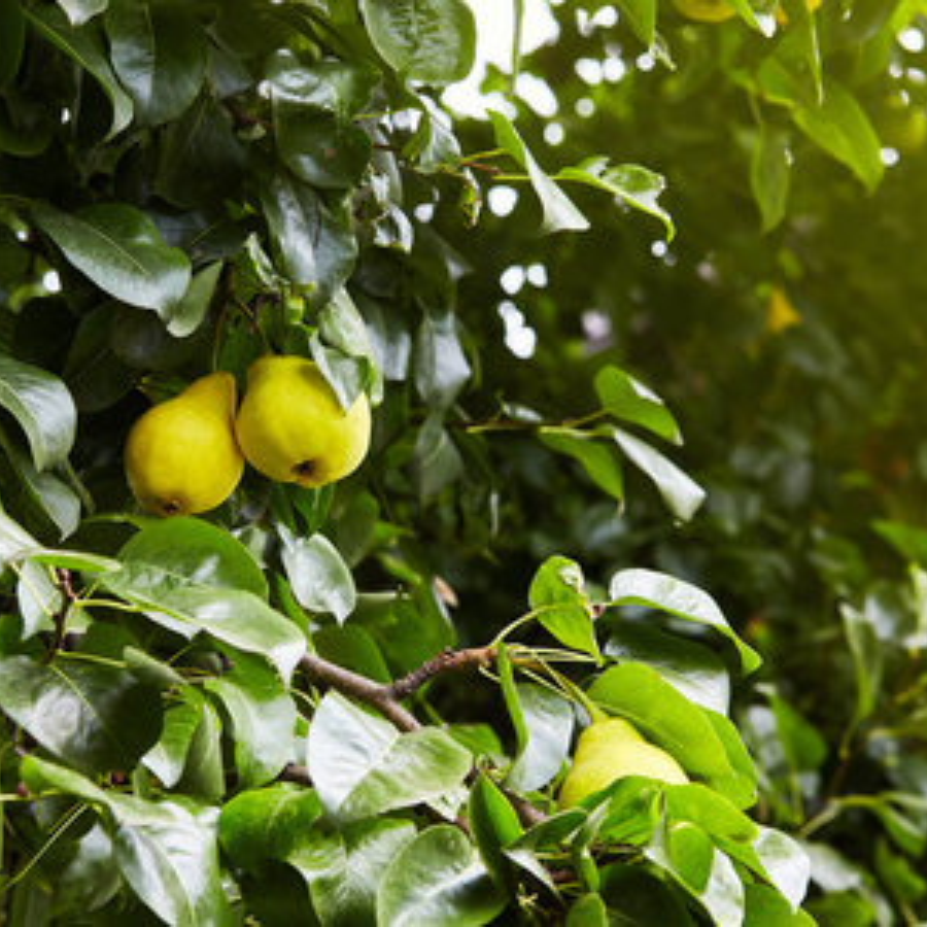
<question>Not the length, the width: how wide is the pear at (186, 449)?</question>
<answer>0.058 m</answer>
<question>Please estimate the real-world length of the pair of pears at (254, 434), taking its longest visible dimension.</question>
<answer>0.126 m</answer>
<question>Report the depth value at the pair of pears at (254, 434).</question>
<answer>1.037 m</answer>
